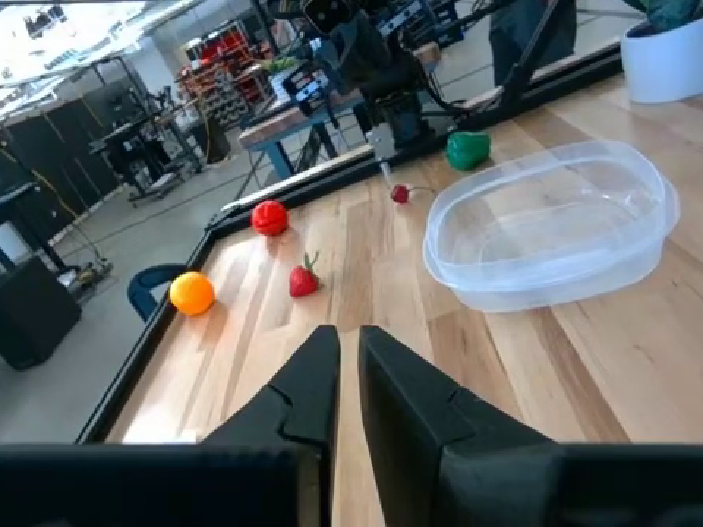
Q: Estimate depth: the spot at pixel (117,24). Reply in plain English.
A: The spot at pixel (117,24) sits about 4.33 m away.
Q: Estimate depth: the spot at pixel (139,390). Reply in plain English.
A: The spot at pixel (139,390) sits about 0.47 m away.
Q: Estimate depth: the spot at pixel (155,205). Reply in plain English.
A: The spot at pixel (155,205) sits about 4.90 m away.
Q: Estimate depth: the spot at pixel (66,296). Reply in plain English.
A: The spot at pixel (66,296) sits about 3.34 m away.
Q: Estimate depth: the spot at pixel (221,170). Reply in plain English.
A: The spot at pixel (221,170) sits about 4.81 m away.
